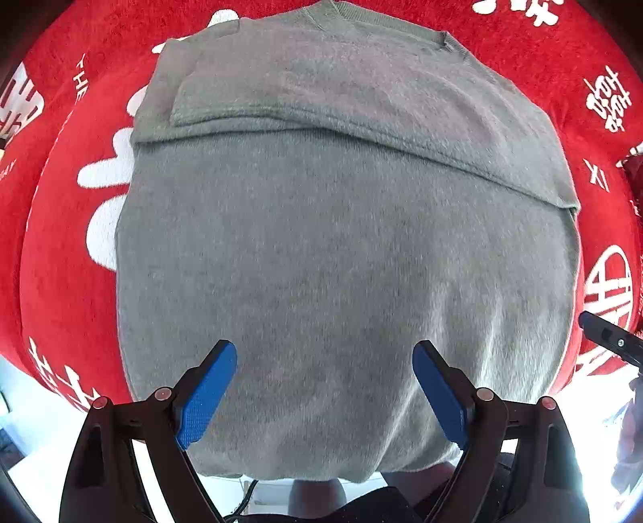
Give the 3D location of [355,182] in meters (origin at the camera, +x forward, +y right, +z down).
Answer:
(0.167, 0.024, -0.065)

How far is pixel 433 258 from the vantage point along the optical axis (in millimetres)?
175

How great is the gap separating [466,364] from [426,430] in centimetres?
6.1

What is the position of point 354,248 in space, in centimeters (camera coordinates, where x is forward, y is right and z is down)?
(16.3, 2.1, -1.7)

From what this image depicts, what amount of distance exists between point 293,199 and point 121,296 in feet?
0.465

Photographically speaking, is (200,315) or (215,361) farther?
(200,315)

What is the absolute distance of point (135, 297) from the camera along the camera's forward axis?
5.37 inches

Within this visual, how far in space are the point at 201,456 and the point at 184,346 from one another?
8.7 cm

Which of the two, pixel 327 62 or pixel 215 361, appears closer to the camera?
pixel 215 361

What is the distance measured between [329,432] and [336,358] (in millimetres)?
55

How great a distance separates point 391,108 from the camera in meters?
0.160

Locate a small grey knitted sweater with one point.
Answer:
(329,250)

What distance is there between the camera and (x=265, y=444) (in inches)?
5.45

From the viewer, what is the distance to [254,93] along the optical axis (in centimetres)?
14.3

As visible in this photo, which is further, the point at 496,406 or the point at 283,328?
the point at 283,328

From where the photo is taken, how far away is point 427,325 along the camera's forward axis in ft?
0.537

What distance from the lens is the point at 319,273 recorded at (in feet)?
0.517

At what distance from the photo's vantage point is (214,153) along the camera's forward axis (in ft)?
0.498
